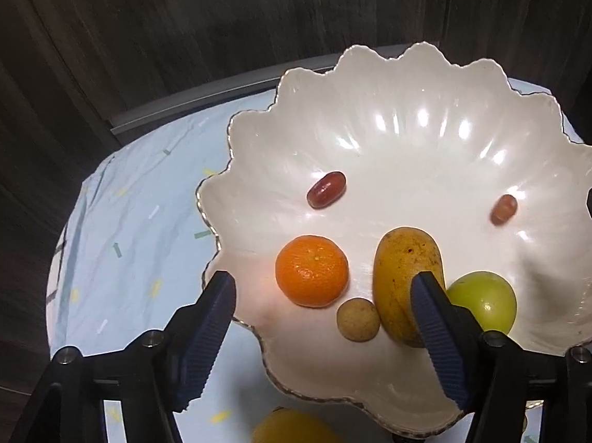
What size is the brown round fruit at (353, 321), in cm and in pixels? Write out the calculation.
True size ≈ 2.5 cm
Edges: (337, 327), (378, 313)
Size in the image = √((378 − 337)² + (327 − 313)²) = 43 px
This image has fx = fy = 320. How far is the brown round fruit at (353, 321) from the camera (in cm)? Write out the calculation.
Distance = focal length × true size ÷ size in the image = 320 × 2.5 ÷ 43 = 18.6 cm
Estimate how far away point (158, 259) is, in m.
0.24
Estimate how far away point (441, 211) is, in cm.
23.4
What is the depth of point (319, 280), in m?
0.18
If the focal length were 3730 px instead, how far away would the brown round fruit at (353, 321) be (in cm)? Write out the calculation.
Distance = focal length × true size ÷ size in the image = 3730 × 2.5 ÷ 43 = 216.9 cm
